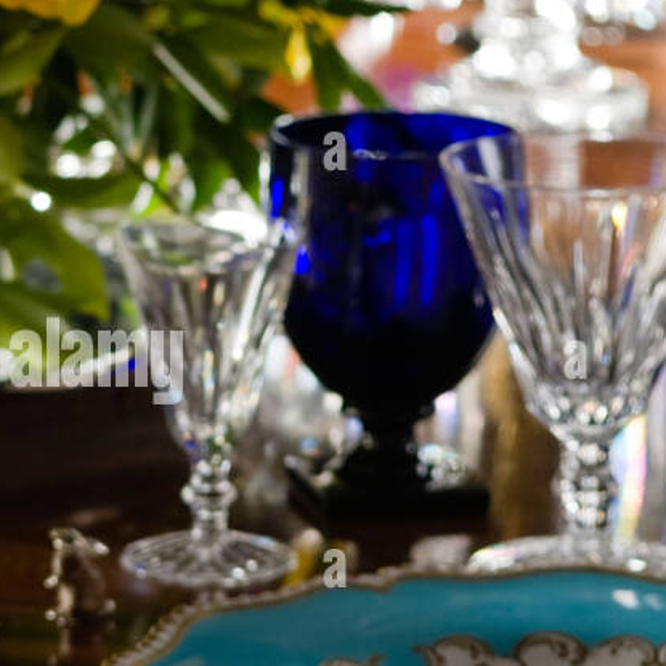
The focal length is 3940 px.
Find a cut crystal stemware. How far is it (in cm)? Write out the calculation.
Position in the image: (591, 294)
Edge pixels: (576, 562), (594, 138)
Size in the image = √((594 − 576)² + (562 − 138)²) = 424 px
Real size ≈ 12.6 cm
Distance from the camera = focal length × real size / size in the image = 3940 × 12.6 / 424 = 117.1 cm
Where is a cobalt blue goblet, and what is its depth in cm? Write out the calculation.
Position in the image: (381, 299)
Edge pixels: (371, 111), (393, 509)
Size in the image = √((393 − 371)² + (509 − 111)²) = 399 px
Real size ≈ 12.7 cm
Distance from the camera = focal length × real size / size in the image = 3940 × 12.7 / 399 = 125.4 cm
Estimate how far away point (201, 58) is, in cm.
129.2
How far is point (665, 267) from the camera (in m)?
1.163
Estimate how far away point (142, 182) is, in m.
1.316
